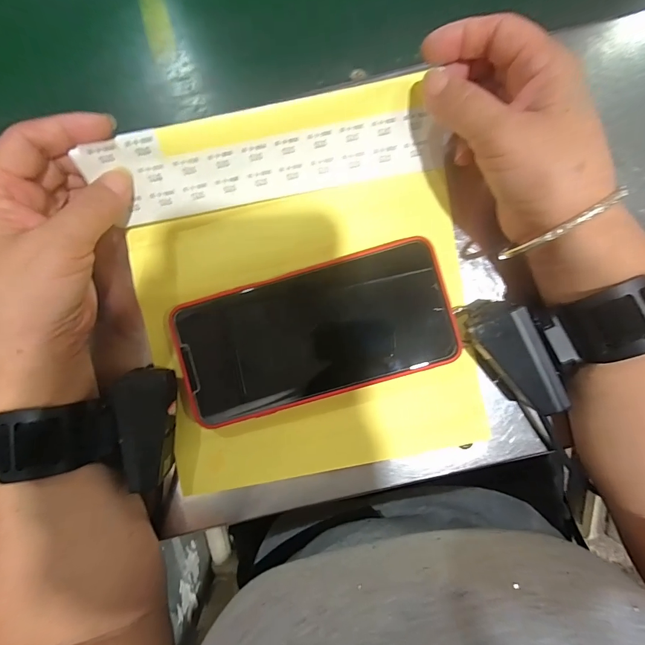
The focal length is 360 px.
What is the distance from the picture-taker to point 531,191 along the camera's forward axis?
17.7 centimetres

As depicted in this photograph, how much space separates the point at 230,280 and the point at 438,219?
0.14m

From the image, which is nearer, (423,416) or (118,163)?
(118,163)

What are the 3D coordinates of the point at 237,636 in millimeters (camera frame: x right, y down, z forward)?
(-41, 150, 168)

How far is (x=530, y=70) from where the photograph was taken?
18.2 cm

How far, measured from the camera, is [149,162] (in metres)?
0.20

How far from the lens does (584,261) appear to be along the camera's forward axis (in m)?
0.18

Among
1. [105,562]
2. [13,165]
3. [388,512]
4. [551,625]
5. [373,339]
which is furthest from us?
[373,339]

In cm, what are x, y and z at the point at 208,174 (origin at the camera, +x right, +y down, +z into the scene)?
(-6.8, -8.7, 21.6)

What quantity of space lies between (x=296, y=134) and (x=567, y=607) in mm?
265

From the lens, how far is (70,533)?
186 mm

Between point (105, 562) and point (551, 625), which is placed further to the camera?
point (105, 562)

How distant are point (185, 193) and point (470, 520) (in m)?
0.30

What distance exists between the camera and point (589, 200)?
17.1cm

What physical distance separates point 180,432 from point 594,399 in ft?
0.83

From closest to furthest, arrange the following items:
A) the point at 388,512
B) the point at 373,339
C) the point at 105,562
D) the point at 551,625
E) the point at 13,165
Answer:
the point at 551,625
the point at 13,165
the point at 105,562
the point at 388,512
the point at 373,339

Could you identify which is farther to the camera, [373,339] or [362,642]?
[373,339]

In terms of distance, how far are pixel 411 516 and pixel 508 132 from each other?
0.856ft

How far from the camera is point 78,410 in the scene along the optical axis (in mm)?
196

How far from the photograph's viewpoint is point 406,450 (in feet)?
0.81

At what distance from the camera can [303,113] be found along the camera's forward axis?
210 mm

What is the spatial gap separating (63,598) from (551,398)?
285 mm

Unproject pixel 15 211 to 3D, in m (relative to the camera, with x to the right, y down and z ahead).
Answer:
(-0.148, -0.054, 0.174)
